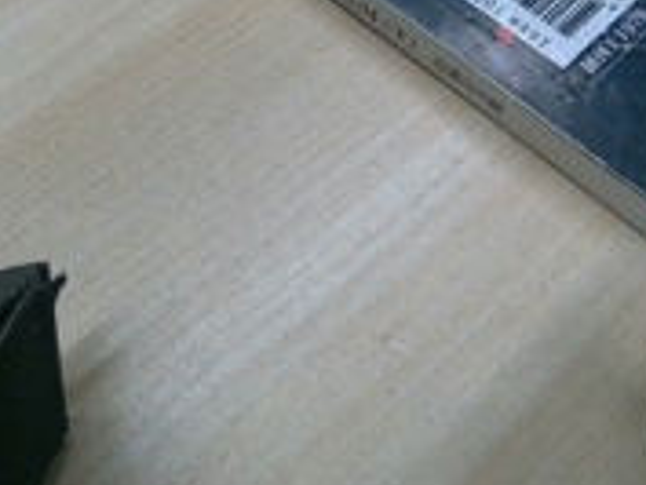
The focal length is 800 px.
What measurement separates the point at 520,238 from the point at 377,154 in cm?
2.4

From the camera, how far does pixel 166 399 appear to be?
0.337ft

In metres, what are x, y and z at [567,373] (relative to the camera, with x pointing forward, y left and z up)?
(0.106, -0.032, -0.018)

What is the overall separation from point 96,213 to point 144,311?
0.017 meters

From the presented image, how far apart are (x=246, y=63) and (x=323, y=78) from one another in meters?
0.012

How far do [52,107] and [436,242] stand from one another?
0.062m

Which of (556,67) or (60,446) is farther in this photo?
(556,67)

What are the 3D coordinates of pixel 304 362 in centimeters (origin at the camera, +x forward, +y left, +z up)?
(10.6, 0.2, -1.6)

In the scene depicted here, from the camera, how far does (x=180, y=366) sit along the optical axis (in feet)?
0.344

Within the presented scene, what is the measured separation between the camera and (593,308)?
0.110m

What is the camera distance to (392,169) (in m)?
0.119

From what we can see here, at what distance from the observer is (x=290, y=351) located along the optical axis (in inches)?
4.18

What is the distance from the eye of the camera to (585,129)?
115 millimetres

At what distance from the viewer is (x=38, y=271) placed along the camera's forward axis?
84 mm

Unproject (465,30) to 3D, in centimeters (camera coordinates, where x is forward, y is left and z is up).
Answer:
(12.1, -2.2, 3.2)

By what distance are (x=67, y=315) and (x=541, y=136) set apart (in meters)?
0.073

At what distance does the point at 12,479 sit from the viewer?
0.246 ft

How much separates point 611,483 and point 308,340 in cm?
4.2

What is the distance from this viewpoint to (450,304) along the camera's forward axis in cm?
11.0
